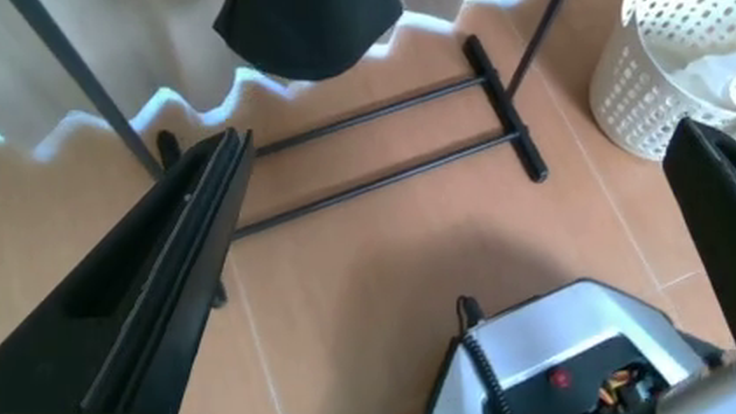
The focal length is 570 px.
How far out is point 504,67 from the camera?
1398mm

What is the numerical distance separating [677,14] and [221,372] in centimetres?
129.5

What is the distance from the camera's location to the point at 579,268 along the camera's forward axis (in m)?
1.25

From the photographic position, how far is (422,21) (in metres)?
1.43

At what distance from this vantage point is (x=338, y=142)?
133.1 centimetres

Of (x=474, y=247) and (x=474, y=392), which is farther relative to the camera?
(x=474, y=247)

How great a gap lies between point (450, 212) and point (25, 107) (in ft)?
3.00

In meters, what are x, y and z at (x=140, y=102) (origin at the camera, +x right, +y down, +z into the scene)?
(-0.493, -0.232, 1.273)

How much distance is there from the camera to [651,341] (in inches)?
36.54

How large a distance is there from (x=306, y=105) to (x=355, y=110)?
11.6 cm

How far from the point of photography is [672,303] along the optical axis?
1.22m

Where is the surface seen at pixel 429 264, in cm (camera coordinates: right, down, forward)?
(13.8, 12.4, 125.1)

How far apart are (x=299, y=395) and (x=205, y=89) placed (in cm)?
67.7

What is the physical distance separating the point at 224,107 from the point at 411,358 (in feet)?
2.33

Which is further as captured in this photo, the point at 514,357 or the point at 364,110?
the point at 364,110

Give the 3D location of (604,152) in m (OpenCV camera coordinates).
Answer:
(0.581, -0.133, 1.340)

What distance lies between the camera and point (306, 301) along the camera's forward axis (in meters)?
1.23

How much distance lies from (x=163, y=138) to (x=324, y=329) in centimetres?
55.7

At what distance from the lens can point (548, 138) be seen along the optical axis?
135.3cm

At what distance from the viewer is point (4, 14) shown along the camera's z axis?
0.94 metres

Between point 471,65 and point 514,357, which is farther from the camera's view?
point 471,65
